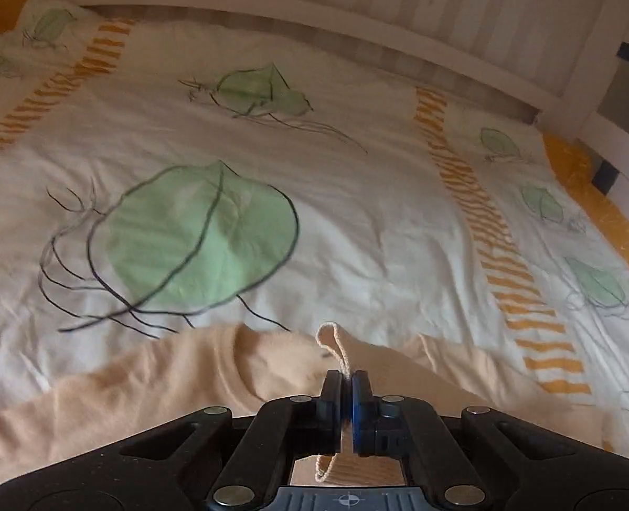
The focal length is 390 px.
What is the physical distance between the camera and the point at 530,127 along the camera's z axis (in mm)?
1005

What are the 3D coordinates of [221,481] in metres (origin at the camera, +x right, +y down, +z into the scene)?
(-0.018, 0.041, 0.062)

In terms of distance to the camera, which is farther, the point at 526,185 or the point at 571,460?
the point at 526,185

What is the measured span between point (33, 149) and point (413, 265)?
0.583m

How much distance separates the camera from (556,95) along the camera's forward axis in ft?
3.483

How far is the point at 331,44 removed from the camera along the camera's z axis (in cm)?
96.8

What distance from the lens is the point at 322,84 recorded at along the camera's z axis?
889 mm

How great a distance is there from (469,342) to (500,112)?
1.018 meters

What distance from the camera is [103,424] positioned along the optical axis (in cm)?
22.1

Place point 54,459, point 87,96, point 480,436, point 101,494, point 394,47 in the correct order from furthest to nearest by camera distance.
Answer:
point 394,47, point 87,96, point 54,459, point 480,436, point 101,494

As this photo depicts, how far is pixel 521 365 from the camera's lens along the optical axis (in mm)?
365

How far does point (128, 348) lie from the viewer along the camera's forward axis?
28.9 cm

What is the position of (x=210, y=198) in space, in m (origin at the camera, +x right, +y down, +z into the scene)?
(-0.126, -0.070, 0.459)

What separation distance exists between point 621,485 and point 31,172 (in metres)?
0.620

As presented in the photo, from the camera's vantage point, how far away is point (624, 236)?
72.2 centimetres

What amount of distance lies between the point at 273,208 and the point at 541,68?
43.63 inches

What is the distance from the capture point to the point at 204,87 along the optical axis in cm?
80.0

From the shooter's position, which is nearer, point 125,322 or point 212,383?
point 212,383

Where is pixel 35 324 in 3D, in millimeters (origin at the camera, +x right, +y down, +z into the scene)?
(-247, 53, 276)

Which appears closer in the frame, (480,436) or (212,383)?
(480,436)

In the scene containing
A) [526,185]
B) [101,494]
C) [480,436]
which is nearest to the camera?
[101,494]

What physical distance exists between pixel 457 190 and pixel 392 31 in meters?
0.546

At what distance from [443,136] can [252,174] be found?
0.617 m
